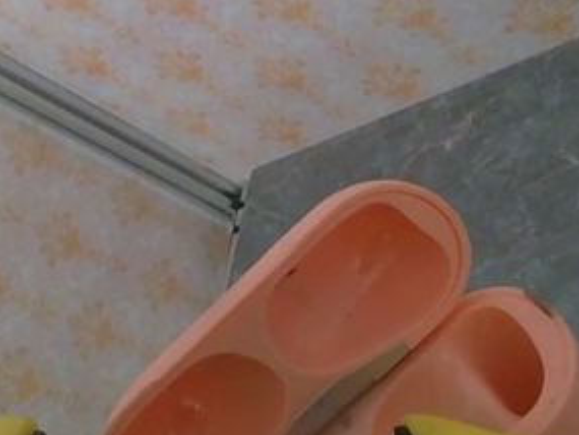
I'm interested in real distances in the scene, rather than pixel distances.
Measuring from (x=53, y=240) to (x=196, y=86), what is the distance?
0.209 meters

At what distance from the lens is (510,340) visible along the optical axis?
105mm

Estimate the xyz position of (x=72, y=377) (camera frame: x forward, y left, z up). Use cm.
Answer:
(75.8, 20.9, -15.2)

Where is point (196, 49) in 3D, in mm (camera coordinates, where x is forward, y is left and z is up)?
(685, 82, 147)

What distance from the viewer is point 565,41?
1.957ft

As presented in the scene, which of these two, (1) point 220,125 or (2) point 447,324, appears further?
(1) point 220,125

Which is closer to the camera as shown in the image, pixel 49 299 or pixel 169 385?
pixel 169 385

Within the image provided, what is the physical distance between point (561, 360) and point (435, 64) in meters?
0.573

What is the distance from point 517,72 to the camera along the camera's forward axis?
2.039 feet

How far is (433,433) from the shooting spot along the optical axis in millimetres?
87

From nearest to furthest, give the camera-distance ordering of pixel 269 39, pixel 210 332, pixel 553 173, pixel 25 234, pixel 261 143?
pixel 210 332 → pixel 553 173 → pixel 269 39 → pixel 25 234 → pixel 261 143

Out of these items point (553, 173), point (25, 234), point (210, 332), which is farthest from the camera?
point (25, 234)

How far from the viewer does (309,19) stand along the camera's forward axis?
2.043 ft

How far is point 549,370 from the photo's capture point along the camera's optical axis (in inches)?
3.90

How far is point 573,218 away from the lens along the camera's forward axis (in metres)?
0.532

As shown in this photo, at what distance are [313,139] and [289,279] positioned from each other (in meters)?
0.682

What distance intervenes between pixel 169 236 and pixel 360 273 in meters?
0.769

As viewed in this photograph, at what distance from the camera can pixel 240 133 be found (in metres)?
0.801

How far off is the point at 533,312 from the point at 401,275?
1.7 centimetres

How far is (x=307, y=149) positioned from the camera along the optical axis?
31.19 inches

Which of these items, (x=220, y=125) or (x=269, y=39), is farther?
(x=220, y=125)

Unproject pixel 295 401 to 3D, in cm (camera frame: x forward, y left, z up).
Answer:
(11.0, -0.1, -2.5)

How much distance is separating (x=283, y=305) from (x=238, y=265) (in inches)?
27.61
